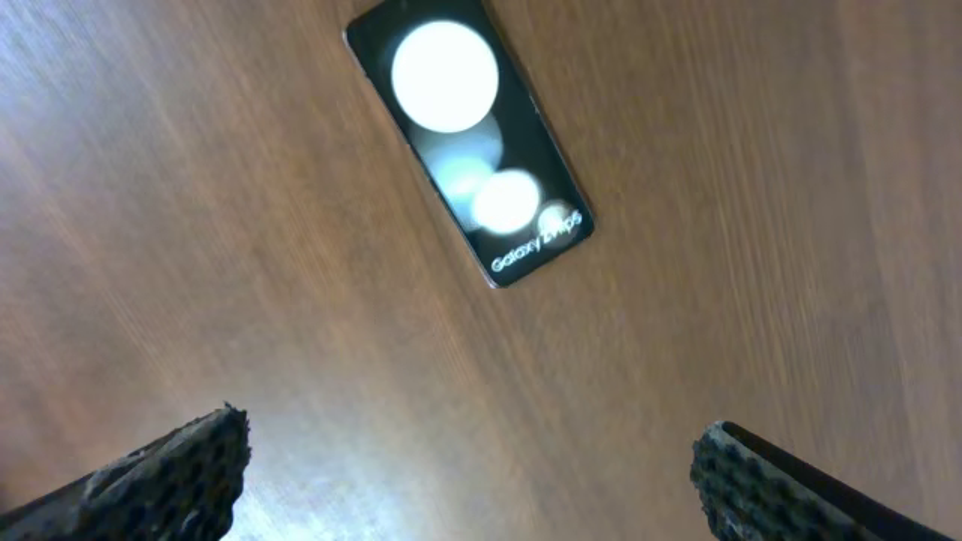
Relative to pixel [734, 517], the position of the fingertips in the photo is higher.
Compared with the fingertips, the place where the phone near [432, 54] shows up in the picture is higher.
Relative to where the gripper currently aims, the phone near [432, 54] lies 2.6cm left and 6.2cm up.
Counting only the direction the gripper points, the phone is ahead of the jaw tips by 20.8cm.
